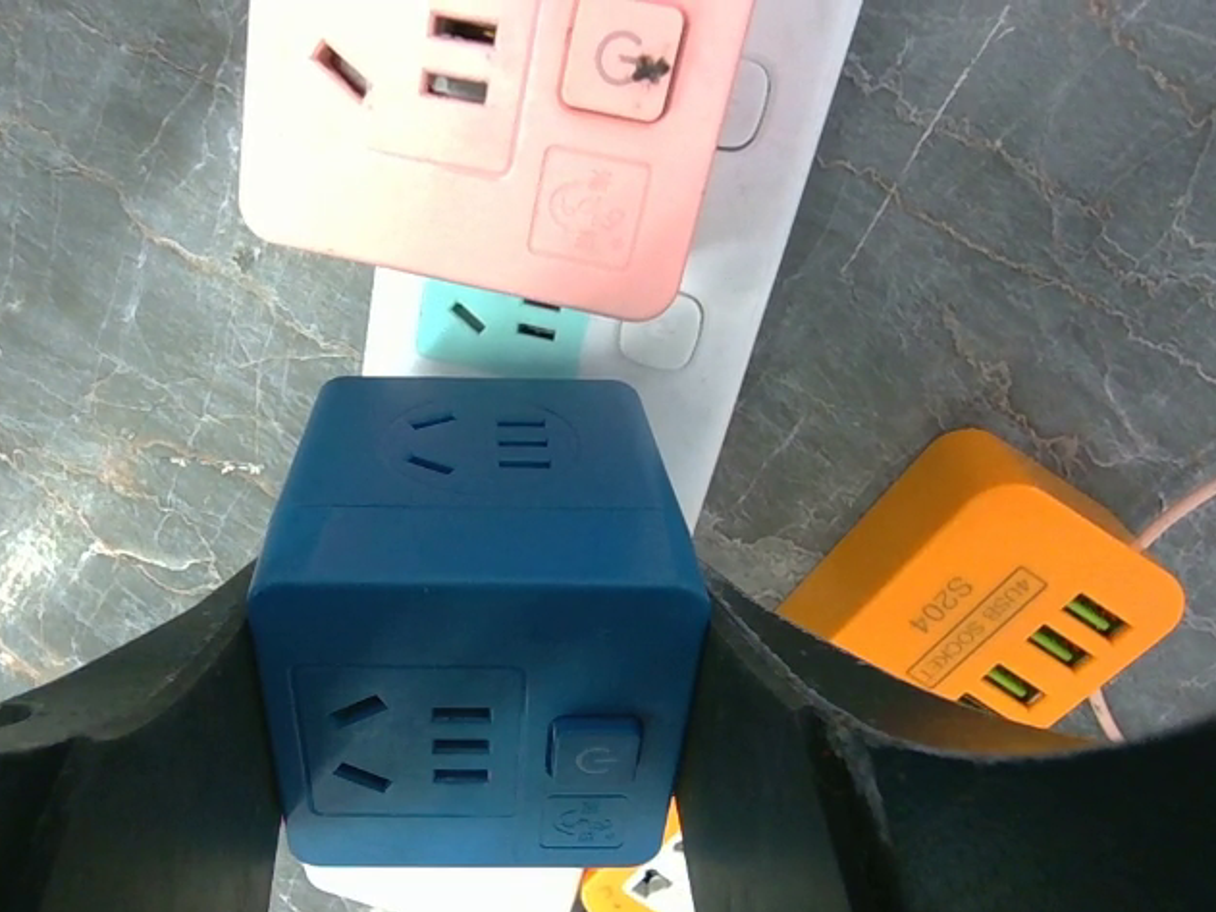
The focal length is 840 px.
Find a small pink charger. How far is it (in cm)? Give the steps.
Pixel: (480, 143)
Edges: (244, 140), (710, 160)
Size in the image = √((710 − 244)² + (160 − 140)²) = 466 px
True size ≈ 5.8 cm
Depth = focal length × true size / size in the image = 840 × 5.8 / 466 = 10.5 cm
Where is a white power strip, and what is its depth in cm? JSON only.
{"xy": [798, 37], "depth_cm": 13.4}
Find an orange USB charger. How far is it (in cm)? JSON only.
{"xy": [985, 589], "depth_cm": 16.9}
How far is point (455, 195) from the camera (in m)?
0.10
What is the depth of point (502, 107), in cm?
10.0
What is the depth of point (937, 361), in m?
0.18
